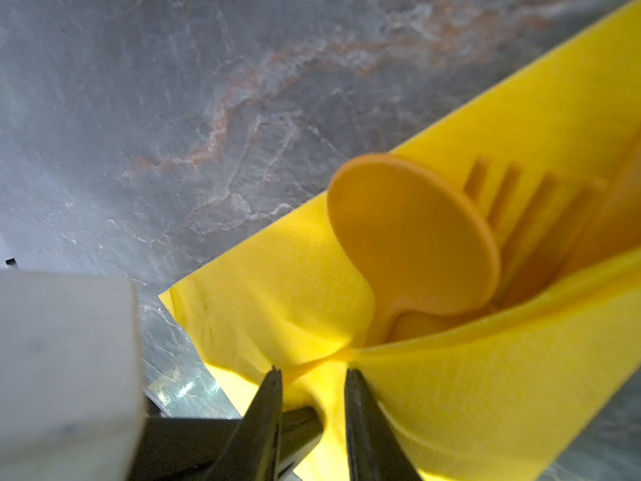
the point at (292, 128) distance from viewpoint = 8.1 cm
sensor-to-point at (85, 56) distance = 12.0 cm
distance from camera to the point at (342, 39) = 6.5 cm
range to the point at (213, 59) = 8.6 cm
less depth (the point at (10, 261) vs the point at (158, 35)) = The point at (158, 35)
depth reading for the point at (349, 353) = 9.8 cm
